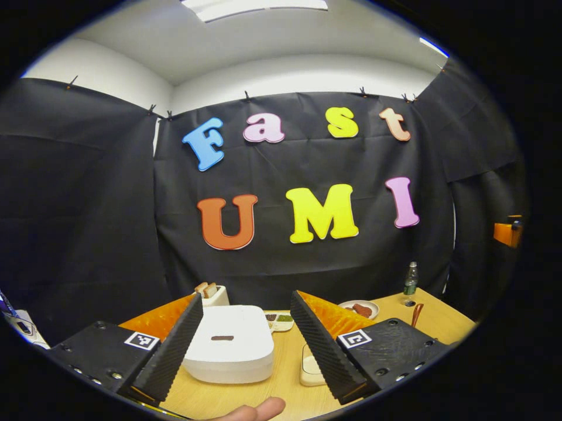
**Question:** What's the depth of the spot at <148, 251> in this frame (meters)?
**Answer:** I'd estimate 0.800 m.

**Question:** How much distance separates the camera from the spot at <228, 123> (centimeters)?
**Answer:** The spot at <228, 123> sits about 102.0 cm away.

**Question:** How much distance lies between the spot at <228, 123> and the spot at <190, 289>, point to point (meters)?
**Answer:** Around 1.164 m.

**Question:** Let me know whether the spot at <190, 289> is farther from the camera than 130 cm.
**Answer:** No.

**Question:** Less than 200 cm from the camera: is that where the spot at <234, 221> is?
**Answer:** Yes.

